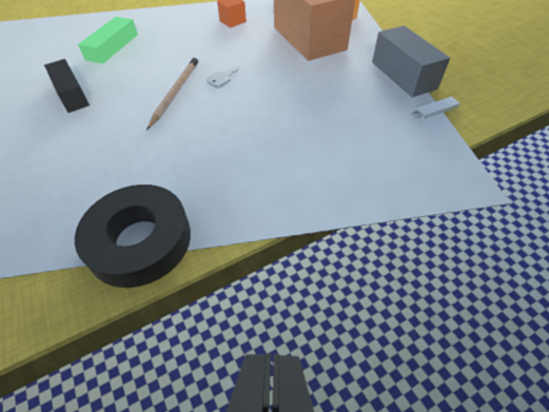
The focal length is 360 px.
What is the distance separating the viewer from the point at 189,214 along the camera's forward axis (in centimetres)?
26.1

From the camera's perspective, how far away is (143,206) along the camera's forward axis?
242 millimetres

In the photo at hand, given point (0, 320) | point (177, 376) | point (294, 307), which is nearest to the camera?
point (0, 320)

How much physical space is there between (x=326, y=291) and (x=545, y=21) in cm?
70.6

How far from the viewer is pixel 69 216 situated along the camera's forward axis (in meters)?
0.261

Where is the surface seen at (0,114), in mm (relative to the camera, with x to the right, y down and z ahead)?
(-262, -88, 337)

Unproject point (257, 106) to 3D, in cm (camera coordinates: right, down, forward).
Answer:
(-1.6, -9.4, 33.8)

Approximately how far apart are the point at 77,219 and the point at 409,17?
0.440 metres

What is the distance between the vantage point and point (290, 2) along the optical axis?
1.233ft

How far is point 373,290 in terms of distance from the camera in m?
0.945

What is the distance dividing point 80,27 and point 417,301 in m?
0.908

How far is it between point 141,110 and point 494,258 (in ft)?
3.332

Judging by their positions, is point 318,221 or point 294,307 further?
point 294,307

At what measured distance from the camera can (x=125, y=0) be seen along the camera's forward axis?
493 mm

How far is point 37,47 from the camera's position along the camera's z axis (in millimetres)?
414

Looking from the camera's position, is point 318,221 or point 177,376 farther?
point 177,376

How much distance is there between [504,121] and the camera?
12.62 inches
